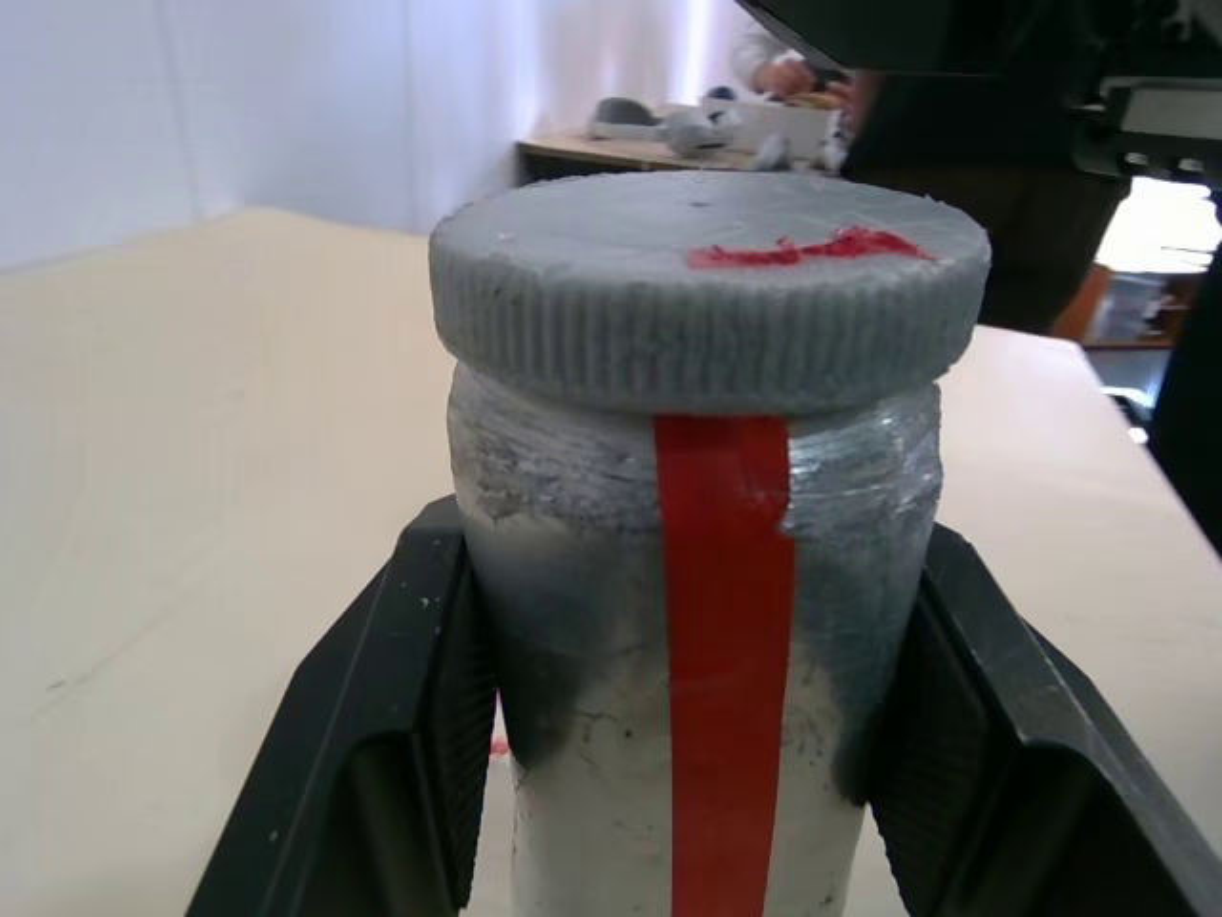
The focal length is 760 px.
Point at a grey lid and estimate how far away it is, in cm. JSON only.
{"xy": [711, 287], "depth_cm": 5.3}
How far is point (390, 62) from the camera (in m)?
0.846
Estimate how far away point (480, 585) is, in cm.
7.3
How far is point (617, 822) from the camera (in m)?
0.071
